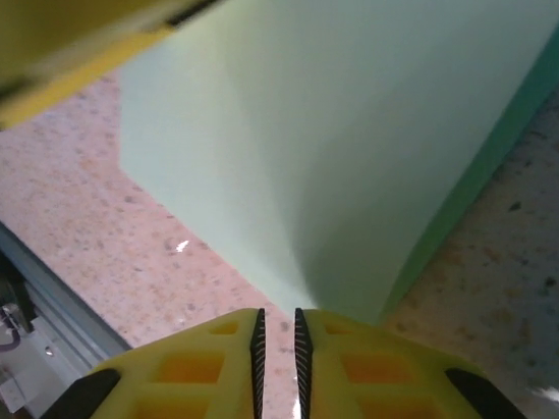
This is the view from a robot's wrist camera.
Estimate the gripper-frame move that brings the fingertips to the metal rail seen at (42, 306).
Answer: Left by 190 millimeters / down by 161 millimeters / forward by 172 millimeters.
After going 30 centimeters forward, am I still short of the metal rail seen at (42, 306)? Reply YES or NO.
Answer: NO.
